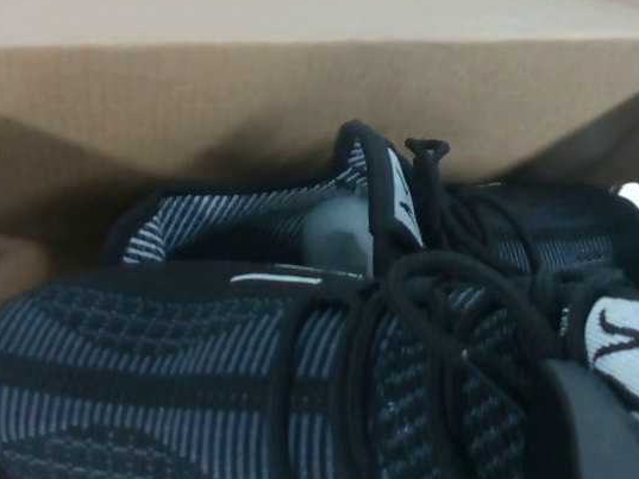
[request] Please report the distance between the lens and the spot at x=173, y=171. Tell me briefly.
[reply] From where the picture was taken, the spot at x=173, y=171 is about 11.4 in away.
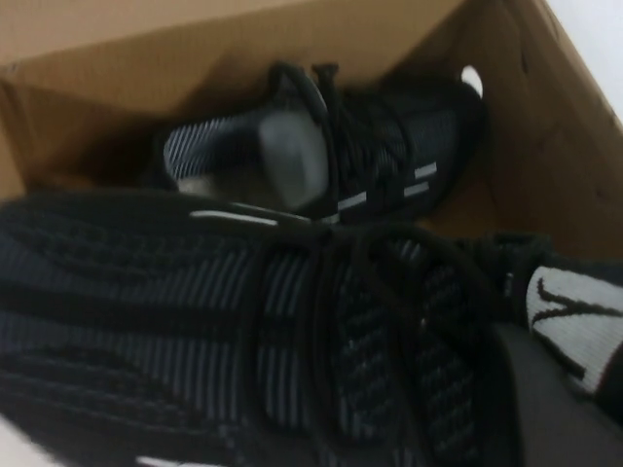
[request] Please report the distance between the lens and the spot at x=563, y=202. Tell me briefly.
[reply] From where the picture was taken, the spot at x=563, y=202 is about 14.9 in away.
